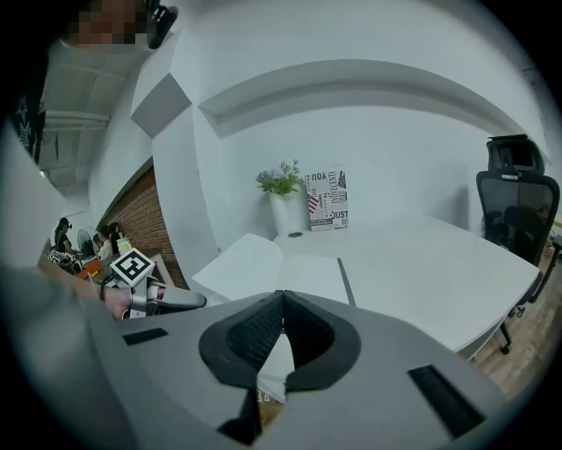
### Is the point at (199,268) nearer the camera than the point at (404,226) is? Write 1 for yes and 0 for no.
0

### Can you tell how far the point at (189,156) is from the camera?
49.8 centimeters

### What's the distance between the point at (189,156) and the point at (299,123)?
53.9 centimeters

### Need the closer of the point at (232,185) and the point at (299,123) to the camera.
the point at (299,123)

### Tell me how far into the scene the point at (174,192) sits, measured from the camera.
57.0 centimeters

